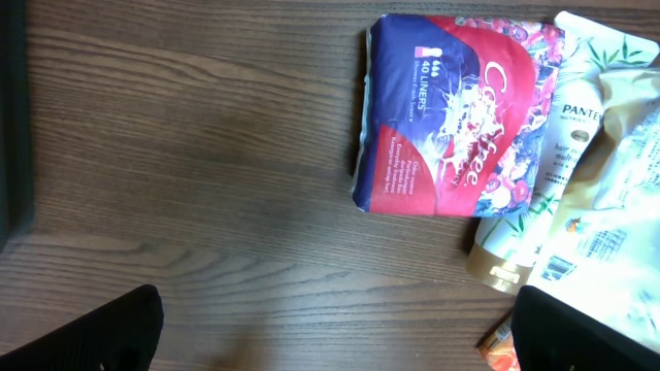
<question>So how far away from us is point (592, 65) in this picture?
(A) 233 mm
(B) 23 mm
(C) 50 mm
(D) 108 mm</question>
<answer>A</answer>
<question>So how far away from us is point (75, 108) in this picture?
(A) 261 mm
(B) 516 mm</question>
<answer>A</answer>
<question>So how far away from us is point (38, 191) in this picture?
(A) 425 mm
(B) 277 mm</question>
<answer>B</answer>
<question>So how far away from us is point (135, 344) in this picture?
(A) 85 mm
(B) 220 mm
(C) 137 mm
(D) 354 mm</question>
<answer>A</answer>
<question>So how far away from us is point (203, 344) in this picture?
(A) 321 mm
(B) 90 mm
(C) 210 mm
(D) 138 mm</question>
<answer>A</answer>
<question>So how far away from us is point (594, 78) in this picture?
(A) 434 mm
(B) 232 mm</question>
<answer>B</answer>
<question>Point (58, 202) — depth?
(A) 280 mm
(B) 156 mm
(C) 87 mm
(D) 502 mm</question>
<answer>A</answer>
